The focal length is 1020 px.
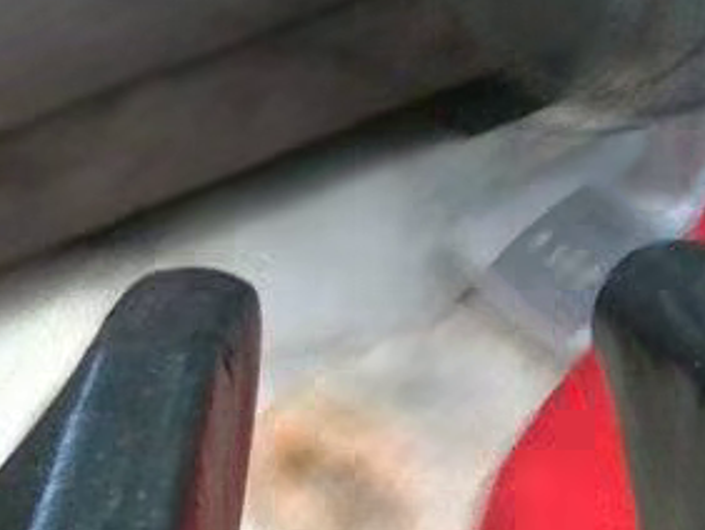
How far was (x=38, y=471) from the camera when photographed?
0.065m

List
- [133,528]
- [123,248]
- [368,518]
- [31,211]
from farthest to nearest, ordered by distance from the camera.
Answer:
[123,248]
[31,211]
[368,518]
[133,528]

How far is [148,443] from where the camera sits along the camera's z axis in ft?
0.219

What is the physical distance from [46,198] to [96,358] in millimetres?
756

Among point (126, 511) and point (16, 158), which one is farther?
point (16, 158)

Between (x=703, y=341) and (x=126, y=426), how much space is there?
0.147 ft

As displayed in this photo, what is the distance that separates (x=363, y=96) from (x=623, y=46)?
33.1cm

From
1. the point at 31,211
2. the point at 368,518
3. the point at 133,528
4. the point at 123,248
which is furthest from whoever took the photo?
the point at 123,248

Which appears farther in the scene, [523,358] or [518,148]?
[518,148]

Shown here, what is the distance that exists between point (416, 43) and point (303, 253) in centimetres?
20.4

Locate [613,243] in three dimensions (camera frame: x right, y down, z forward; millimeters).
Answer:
(201, -16, 777)

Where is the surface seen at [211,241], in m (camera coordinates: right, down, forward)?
(-0.126, -0.021, 0.911)

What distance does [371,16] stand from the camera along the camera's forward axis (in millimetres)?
813

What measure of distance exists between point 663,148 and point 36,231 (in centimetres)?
50.0

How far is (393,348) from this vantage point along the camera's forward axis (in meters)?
0.804

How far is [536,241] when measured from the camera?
797 millimetres

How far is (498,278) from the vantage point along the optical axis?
79.3 centimetres

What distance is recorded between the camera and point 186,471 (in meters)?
0.066

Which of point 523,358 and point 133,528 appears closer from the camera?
point 133,528

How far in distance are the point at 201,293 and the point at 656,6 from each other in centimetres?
50.4

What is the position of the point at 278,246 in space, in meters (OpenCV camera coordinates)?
(-0.065, -0.016, 0.897)

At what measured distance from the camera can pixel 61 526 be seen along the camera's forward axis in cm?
6.1

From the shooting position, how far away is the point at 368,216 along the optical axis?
90.9 centimetres
